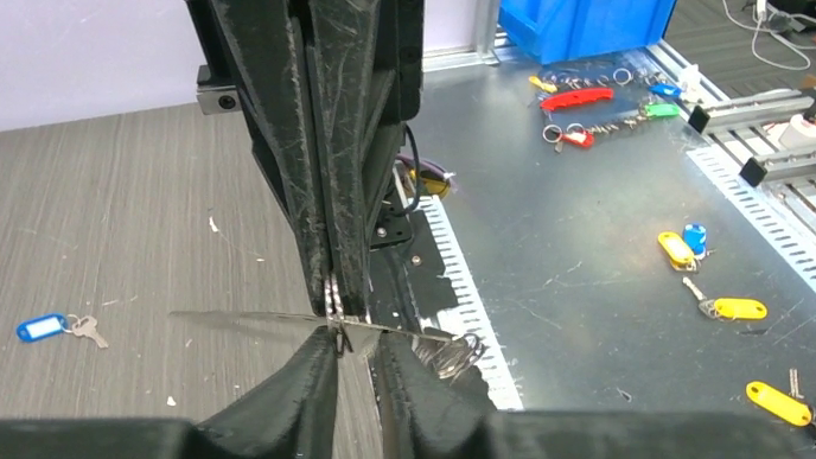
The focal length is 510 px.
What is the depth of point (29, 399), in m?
0.493
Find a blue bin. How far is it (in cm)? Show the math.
Position in the image: (568, 24)
Opposite edges: (502, 26), (665, 26)
Span in the image = 665 - 502 = 163 px
Real span: about 25.0 cm
Depth = focal length * real span / span in the image = 510 * 25.0 / 163 = 78.2 cm
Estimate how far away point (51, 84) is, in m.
0.770
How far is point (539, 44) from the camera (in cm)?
77.9
